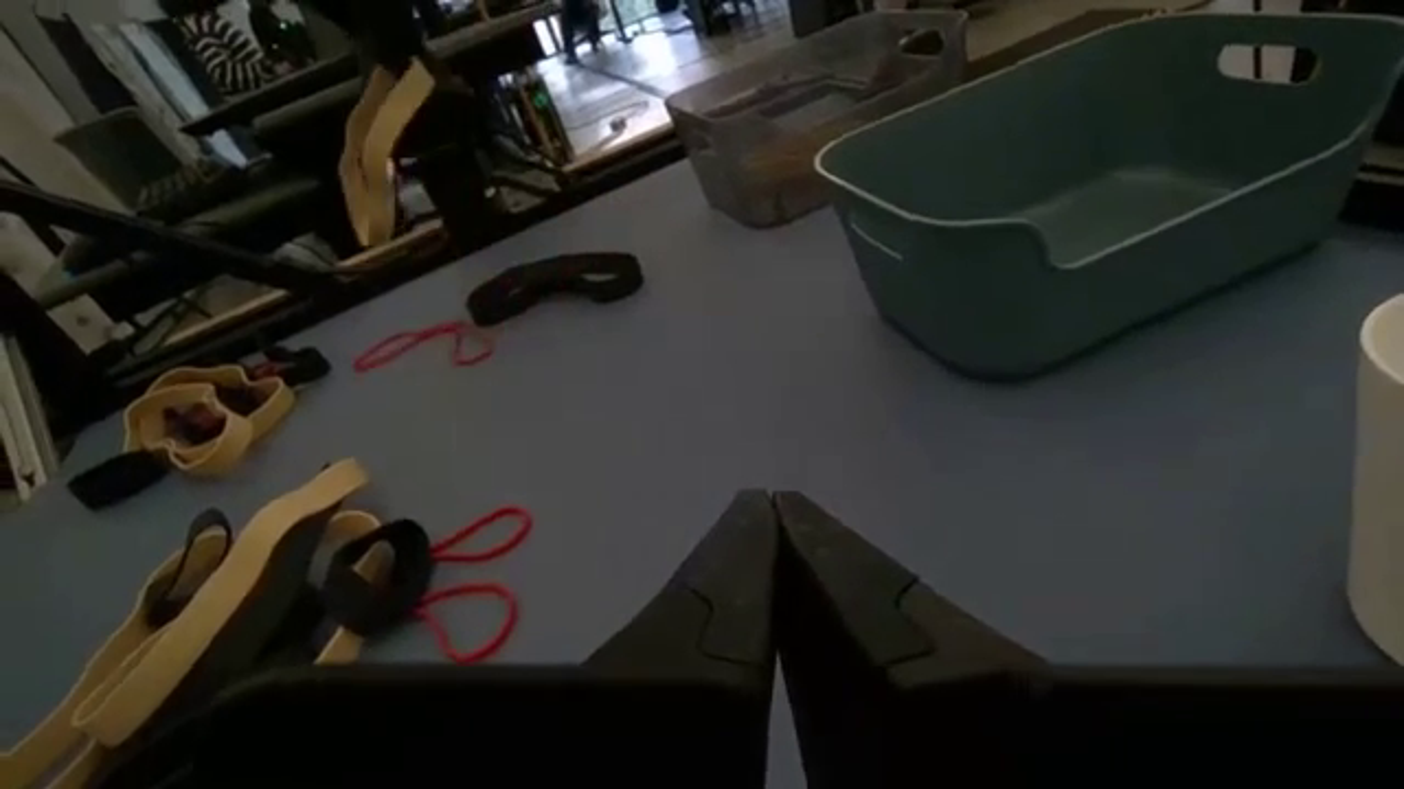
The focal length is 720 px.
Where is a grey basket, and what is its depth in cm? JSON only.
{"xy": [825, 66], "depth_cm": 65.8}
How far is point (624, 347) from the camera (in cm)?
41.9
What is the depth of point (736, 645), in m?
0.06
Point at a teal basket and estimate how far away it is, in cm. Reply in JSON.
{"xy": [1069, 196], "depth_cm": 38.7}
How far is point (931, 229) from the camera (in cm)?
25.0
